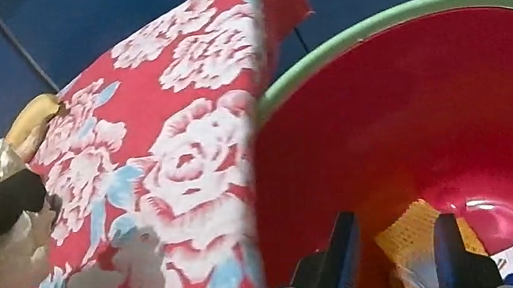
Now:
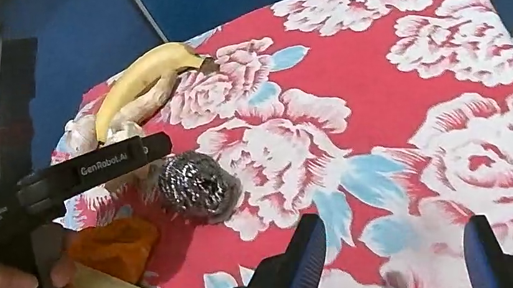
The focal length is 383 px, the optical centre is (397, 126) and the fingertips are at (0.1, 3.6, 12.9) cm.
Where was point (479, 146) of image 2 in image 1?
[188, 146]
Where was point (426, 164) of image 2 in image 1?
[153, 167]
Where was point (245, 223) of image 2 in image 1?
[60, 232]
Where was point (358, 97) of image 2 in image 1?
[133, 118]
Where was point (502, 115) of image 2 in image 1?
[211, 114]
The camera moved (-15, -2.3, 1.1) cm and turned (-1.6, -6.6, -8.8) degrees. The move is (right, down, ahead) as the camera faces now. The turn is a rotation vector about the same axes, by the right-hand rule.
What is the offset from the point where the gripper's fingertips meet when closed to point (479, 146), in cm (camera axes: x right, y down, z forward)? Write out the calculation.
Same point in image 1: (188, 146)
Lens distortion: too large to triangulate
Depth by eye ≈ 21.3 cm
Right of the camera = (x − centre x) × depth ÷ focal length = (479 − 397) × 21.3 ÷ 383 = 4.6 cm
Down from the camera = (y − centre y) × depth ÷ focal length = (146 − 126) × 21.3 ÷ 383 = 1.1 cm
From the fingertips = (right, down, depth) − fingertips = (4.6, 1.1, 21.3) − (0.1, 3.6, 12.9) = (4.5, -2.5, 8.4) cm
Between the fingers? no
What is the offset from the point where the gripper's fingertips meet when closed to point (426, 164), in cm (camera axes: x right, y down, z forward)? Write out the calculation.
Same point in image 1: (153, 167)
Lens distortion: too large to triangulate
Depth by eye ≈ 21.4 cm
Right of the camera = (x − centre x) × depth ÷ focal length = (426 − 397) × 21.4 ÷ 383 = 1.6 cm
Down from the camera = (y − centre y) × depth ÷ focal length = (164 − 126) × 21.4 ÷ 383 = 2.1 cm
From the fingertips = (right, down, depth) − fingertips = (1.6, 2.1, 21.4) − (0.1, 3.6, 12.9) = (1.5, -1.5, 8.5) cm
Between the fingers? no
